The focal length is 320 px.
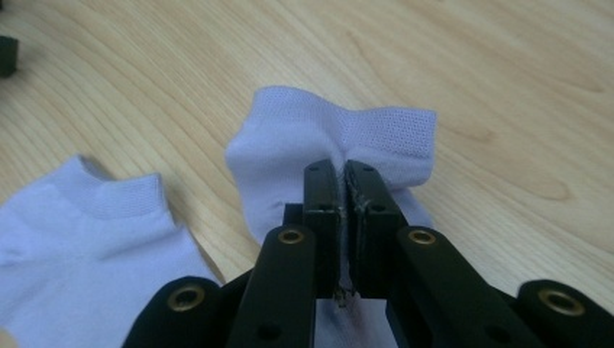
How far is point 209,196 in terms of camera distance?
153mm

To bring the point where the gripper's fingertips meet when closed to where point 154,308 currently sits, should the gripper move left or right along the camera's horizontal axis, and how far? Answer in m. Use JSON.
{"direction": "left", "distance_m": 0.036}

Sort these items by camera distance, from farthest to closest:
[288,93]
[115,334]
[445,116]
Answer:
[445,116]
[115,334]
[288,93]

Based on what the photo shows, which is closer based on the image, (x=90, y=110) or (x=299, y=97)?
(x=299, y=97)

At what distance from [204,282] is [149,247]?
9.5 cm

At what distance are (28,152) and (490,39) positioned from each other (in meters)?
0.26

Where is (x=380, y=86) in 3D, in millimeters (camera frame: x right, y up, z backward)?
(40, 48, -171)

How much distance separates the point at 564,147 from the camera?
155mm

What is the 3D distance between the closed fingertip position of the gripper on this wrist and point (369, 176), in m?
0.02

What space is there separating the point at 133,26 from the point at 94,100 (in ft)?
0.18

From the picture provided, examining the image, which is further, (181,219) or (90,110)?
(90,110)

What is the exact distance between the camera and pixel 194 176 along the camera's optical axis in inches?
6.19

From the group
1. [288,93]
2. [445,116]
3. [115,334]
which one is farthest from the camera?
[445,116]

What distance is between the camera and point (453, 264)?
0.06 m

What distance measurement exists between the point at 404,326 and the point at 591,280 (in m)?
0.12

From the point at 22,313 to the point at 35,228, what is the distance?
0.04 metres

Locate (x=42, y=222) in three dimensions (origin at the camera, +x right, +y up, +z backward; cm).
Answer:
(-12.4, -2.3, -14.6)

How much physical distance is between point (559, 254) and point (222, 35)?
0.679ft

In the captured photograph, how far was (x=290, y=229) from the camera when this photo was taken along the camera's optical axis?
0.246 feet

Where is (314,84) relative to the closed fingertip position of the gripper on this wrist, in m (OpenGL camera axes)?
(-0.004, 0.055, -0.061)

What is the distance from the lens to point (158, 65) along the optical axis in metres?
0.18

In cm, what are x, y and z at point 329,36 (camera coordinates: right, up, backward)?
(1.3, 8.0, -18.5)

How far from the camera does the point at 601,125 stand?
0.16 metres

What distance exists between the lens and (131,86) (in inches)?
7.01

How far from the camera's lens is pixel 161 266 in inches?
5.52

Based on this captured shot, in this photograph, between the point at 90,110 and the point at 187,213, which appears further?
the point at 90,110

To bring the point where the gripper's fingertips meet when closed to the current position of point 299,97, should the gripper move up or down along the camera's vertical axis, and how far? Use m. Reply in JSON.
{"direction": "up", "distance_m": 0.031}
